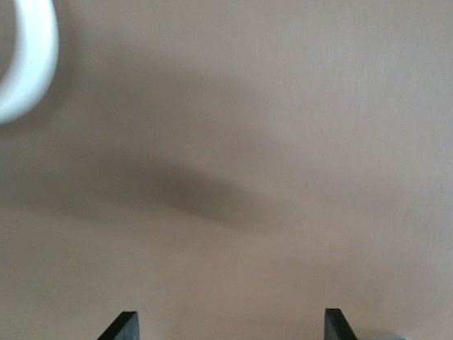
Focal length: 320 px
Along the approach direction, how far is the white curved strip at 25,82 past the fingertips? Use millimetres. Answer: 58 mm
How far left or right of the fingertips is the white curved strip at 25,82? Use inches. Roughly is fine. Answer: left by 6 in
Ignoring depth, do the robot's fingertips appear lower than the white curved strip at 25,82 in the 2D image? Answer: yes
